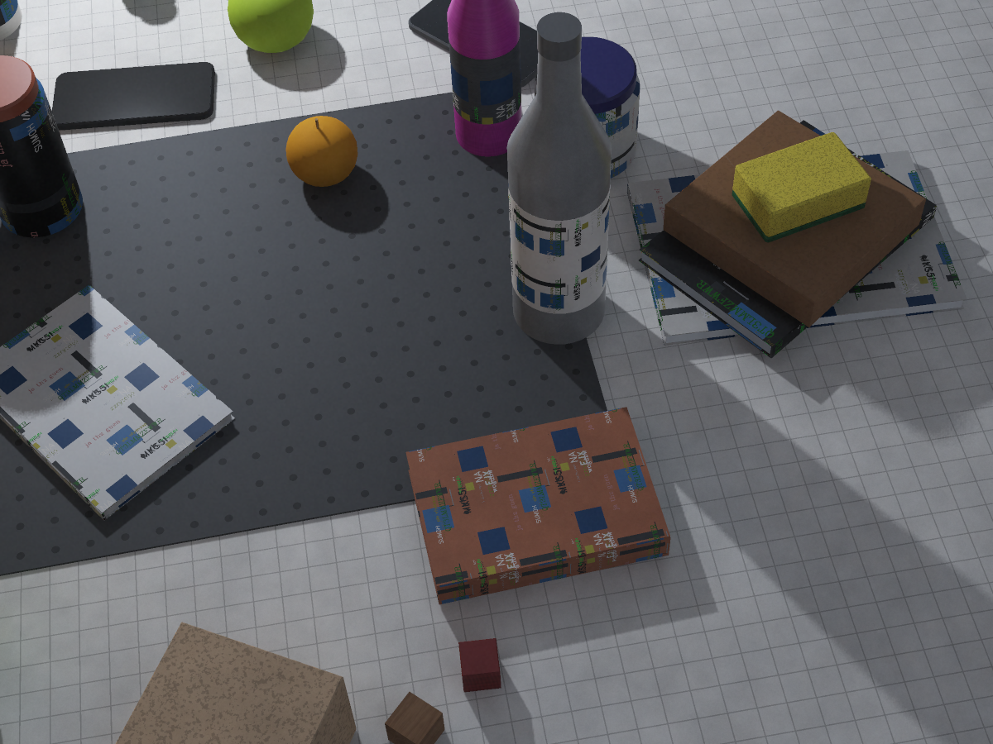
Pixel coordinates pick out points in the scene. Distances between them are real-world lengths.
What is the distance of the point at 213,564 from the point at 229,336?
0.695 ft

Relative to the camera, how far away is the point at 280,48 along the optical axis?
1454 mm

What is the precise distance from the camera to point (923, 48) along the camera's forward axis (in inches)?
57.40

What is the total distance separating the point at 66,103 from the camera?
1438 millimetres

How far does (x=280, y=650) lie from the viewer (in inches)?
43.84

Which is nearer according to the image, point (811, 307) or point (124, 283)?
point (811, 307)

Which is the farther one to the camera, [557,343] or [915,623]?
[557,343]

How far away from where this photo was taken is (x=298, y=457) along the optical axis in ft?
3.96

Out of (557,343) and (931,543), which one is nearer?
(931,543)

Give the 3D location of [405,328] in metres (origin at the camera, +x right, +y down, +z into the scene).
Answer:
(-0.074, -0.036, 1.279)

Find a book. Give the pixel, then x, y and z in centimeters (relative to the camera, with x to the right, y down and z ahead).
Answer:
[536,505], at (2.9, 9.8, 114.5)

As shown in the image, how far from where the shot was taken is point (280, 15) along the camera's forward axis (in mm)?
1428

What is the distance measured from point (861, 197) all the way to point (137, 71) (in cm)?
67.7

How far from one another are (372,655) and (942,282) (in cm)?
55.4

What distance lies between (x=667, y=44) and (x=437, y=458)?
522mm

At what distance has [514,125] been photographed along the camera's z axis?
137.5 cm

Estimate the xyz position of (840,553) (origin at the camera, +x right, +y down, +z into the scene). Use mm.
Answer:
(252, 133, 1145)

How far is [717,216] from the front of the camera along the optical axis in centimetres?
126.3
